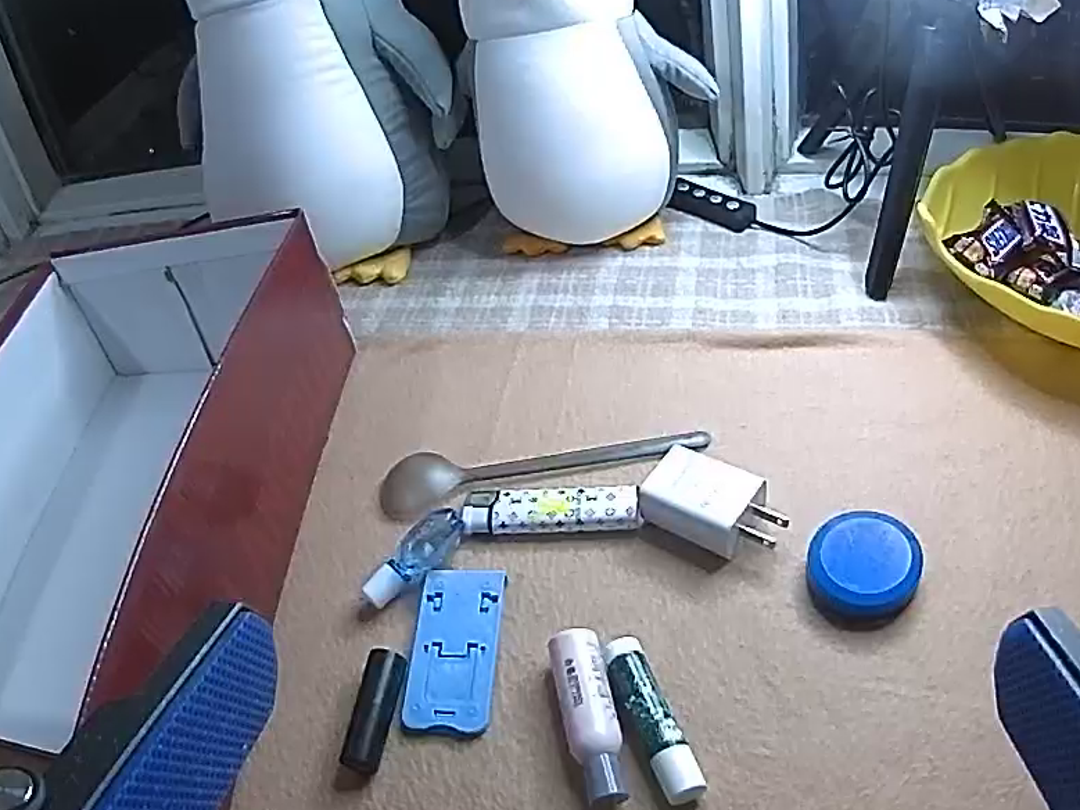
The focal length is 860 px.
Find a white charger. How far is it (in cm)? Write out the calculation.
Location: (706, 504)
Endpoints: (642, 481), (771, 532)
Apparent span = sqrt((771 - 642)**2 + (532 - 481)**2) = 139 px
Real span ~ 6.4 cm
Depth = focal length * real span / apparent span = 860 * 6.4 / 139 = 39.6 cm
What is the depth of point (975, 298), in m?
0.488
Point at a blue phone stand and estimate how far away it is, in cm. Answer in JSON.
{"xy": [456, 649], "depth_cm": 34.5}
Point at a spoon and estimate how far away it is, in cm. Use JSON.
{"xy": [533, 472], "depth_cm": 42.2}
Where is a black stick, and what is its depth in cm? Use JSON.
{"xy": [369, 708], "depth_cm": 31.8}
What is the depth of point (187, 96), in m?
0.546
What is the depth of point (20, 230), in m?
0.697
